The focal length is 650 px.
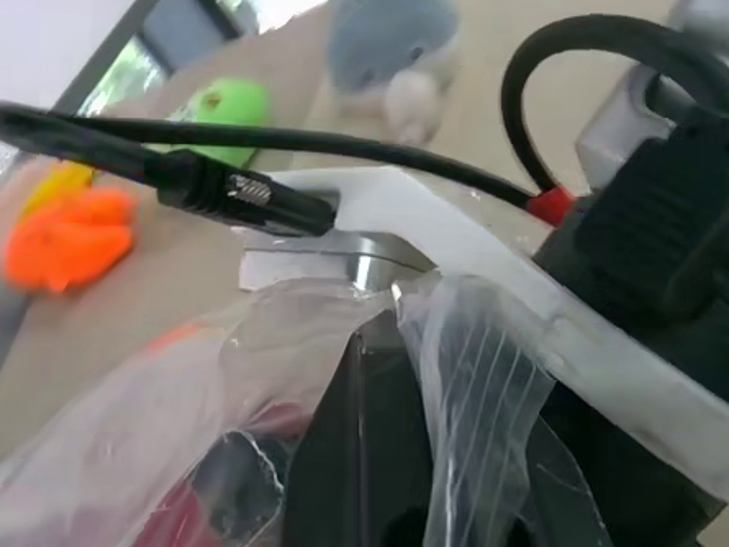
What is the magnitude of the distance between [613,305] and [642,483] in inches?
0.99

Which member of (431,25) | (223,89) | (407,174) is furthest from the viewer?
(223,89)

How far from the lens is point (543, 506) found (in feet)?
0.216

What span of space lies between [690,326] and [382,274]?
0.166 ft

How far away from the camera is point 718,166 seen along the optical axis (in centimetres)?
9.0

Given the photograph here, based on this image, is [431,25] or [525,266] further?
[431,25]

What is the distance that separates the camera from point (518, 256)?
0.302 ft

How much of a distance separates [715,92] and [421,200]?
1.90 inches

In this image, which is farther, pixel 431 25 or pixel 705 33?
pixel 431 25

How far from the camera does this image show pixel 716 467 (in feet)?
0.279

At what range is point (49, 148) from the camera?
0.104 m

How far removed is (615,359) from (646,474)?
0.017m

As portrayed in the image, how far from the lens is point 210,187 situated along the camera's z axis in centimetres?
10.4

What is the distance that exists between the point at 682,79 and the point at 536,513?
0.237ft

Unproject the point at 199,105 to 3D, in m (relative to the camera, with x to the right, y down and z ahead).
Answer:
(-0.109, -0.111, 0.429)

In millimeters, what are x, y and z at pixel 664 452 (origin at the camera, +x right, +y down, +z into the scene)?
(41, 25, 87)

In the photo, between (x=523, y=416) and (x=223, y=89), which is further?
(x=223, y=89)

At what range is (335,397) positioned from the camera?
7.5 cm

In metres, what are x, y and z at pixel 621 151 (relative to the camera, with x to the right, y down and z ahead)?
(0.041, -0.019, 0.104)

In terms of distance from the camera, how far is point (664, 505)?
0.090 meters

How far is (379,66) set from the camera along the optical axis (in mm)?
342

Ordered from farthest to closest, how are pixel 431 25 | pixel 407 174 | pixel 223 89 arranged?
pixel 223 89 > pixel 431 25 > pixel 407 174

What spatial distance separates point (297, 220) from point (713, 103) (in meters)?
0.067
